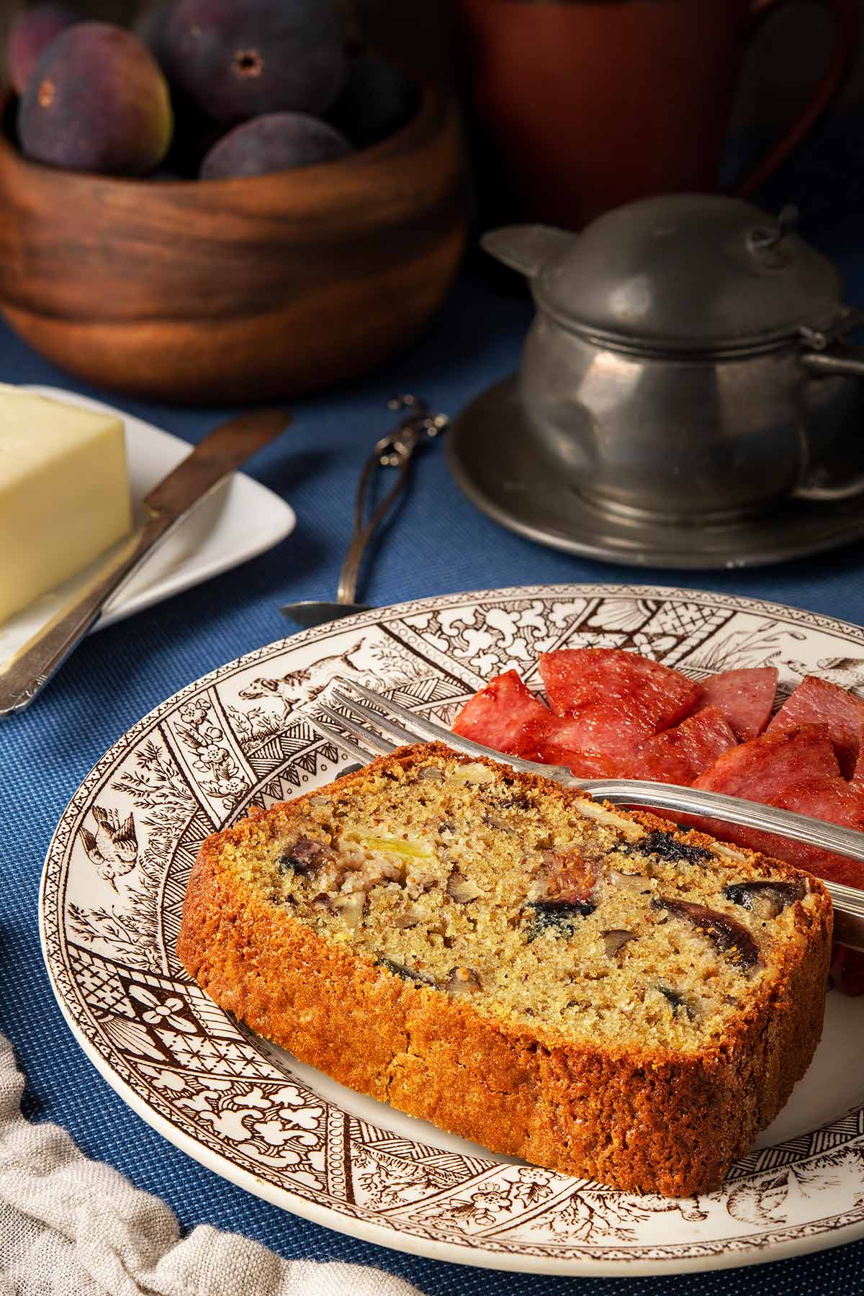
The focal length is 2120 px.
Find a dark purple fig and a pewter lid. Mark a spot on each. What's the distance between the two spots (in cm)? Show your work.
Dark purple fig: at (96, 104), depth: about 59.5 cm
Pewter lid: at (679, 273), depth: about 53.0 cm
Gap in the image plane: about 16.7 cm
Depth gap = 59.5 - 53.0 = 6.5 cm
Straight-line distance = sqrt(gap in the image plane^2 + depth gap^2) = sqrt(16.7^2 + 6.5^2) = 17.9 cm
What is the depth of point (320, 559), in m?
0.584
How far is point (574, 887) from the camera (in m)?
0.416
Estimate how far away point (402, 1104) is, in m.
0.396
